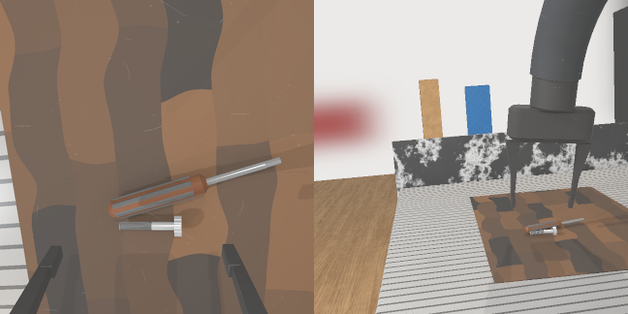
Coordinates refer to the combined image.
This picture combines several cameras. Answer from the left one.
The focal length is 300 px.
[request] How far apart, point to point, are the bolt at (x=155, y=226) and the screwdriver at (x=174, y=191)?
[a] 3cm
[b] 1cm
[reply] a
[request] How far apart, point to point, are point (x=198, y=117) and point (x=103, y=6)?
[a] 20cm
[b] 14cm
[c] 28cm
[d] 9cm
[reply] d
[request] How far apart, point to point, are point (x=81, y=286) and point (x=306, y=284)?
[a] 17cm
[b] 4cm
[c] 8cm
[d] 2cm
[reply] a
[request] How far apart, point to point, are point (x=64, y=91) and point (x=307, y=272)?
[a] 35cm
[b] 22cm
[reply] b
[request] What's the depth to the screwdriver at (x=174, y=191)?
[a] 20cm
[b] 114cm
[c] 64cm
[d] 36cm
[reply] a
